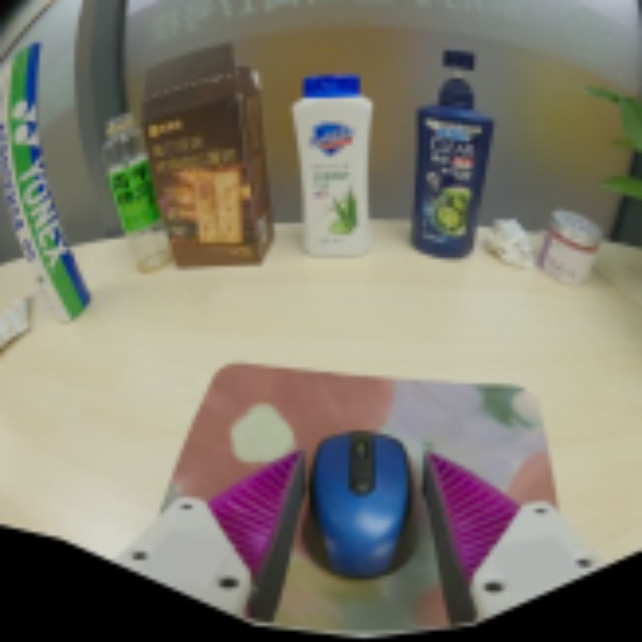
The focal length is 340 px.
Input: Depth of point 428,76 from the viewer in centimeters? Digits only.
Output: 38.7
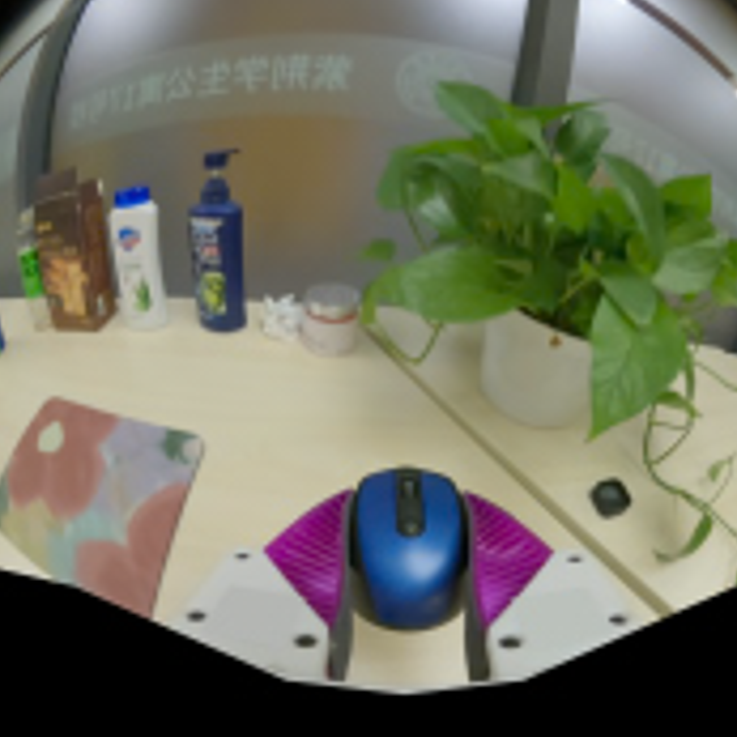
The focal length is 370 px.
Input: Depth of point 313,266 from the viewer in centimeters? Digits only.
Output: 63.9
